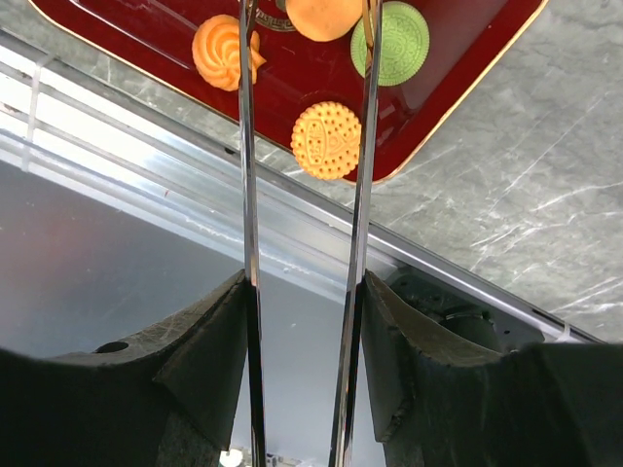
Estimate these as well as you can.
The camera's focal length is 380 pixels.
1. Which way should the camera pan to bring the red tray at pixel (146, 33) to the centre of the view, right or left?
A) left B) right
A
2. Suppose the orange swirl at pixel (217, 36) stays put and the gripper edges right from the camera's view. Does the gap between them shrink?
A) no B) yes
A
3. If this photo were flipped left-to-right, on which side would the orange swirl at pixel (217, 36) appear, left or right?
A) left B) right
B
